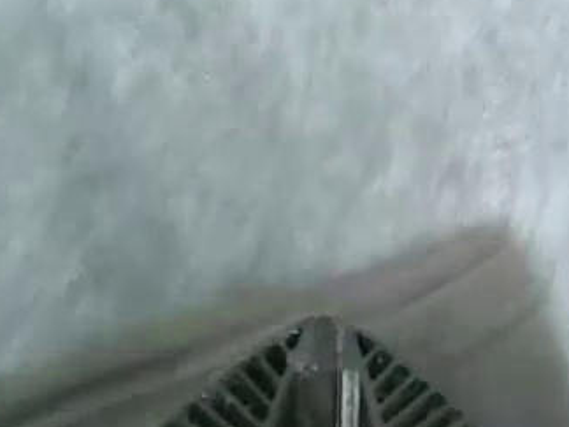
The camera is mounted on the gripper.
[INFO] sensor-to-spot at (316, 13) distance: 21.6 cm
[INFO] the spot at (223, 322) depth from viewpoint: 20.6 cm
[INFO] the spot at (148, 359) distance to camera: 20.3 cm
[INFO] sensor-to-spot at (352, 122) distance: 21.5 cm
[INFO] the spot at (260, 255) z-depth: 20.8 cm
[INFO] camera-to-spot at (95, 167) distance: 20.5 cm
